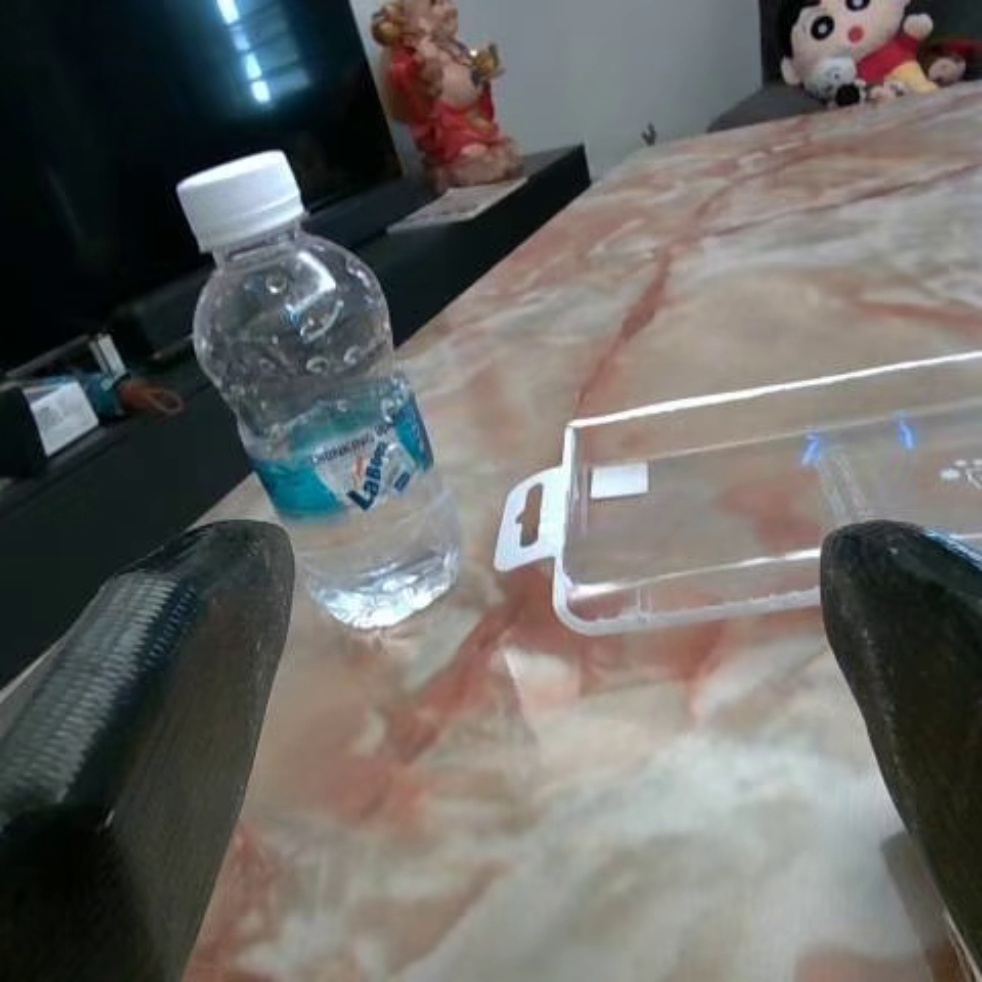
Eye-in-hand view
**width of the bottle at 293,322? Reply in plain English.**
The bottle at 293,322: about 1.7 in.

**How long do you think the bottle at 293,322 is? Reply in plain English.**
Probably 5.2 in.

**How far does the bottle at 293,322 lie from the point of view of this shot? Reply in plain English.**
The camera is 8.1 in from the bottle at 293,322.

